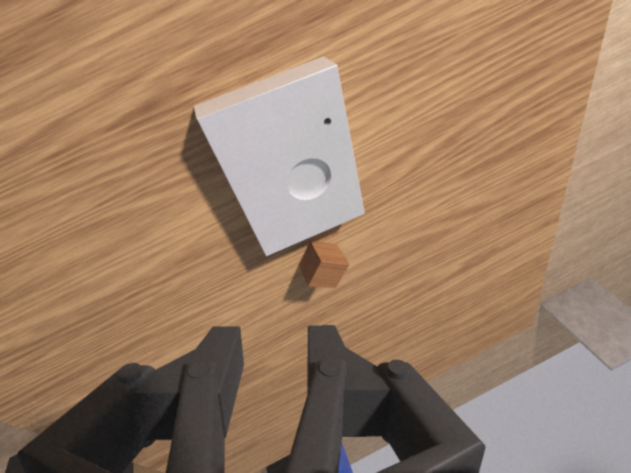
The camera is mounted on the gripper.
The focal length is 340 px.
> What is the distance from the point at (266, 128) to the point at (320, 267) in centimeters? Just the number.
15.5
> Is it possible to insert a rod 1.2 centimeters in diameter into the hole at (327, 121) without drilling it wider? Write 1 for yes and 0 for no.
0
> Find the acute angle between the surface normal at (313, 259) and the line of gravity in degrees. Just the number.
90
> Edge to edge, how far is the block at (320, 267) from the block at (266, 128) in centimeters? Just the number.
3.0
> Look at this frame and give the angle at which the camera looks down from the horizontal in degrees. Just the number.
47
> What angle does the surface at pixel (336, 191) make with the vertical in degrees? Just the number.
90
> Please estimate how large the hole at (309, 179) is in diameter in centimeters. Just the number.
4.0
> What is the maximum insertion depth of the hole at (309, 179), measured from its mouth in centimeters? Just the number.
0.5
